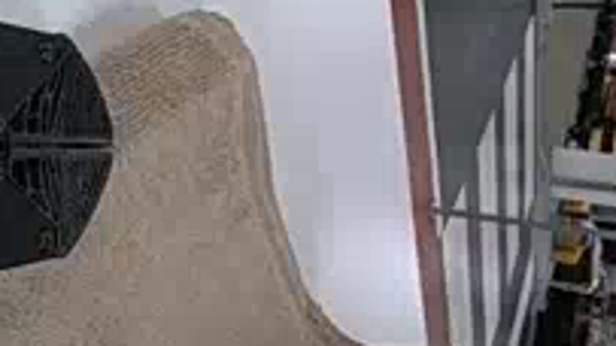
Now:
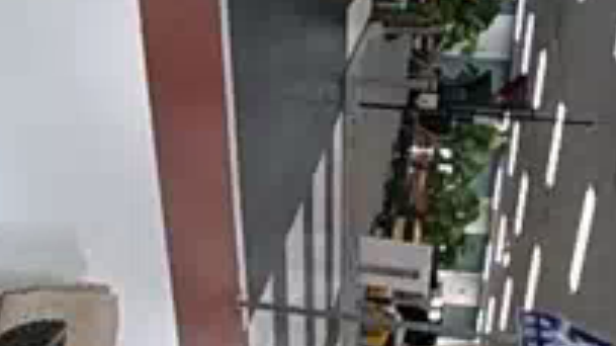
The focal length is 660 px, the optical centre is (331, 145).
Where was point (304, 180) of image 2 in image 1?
[496, 89]
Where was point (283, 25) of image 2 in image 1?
out of view
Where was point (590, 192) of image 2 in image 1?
out of view
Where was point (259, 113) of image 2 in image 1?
[448, 16]
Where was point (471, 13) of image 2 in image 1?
out of view
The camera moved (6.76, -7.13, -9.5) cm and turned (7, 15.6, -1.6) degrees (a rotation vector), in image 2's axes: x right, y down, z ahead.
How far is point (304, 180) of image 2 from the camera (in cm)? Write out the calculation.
Match in image 1: (496, 89)
Lens distortion: small
Without the rotation = (496, 89) rotated by (-7, -15.6, 1.6) degrees = (313, 173)
Parallax in x = 313 - 304 = 9 px, too small to triangulate
Depth: about 524.7 cm
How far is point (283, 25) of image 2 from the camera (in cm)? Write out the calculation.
Match in image 1: out of view, so can't triangulate
Depth: about 431.0 cm
